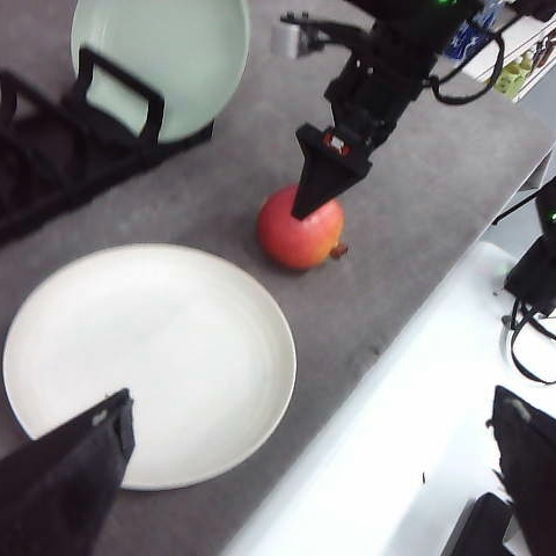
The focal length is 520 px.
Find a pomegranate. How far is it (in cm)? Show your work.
Pixel: (300, 243)
Endpoints: (257, 231), (343, 222)
Apparent size = √((343 − 257)² + (231 − 222)²) = 86 px
Physical size ≈ 8.1 cm
Depth = focal length × physical size ÷ apparent size = 520 × 8.1 ÷ 86 = 49.0 cm
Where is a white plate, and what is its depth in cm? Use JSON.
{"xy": [166, 323], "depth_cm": 42.6}
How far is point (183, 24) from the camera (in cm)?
53.7
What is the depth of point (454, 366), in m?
0.492
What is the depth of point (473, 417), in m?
0.461
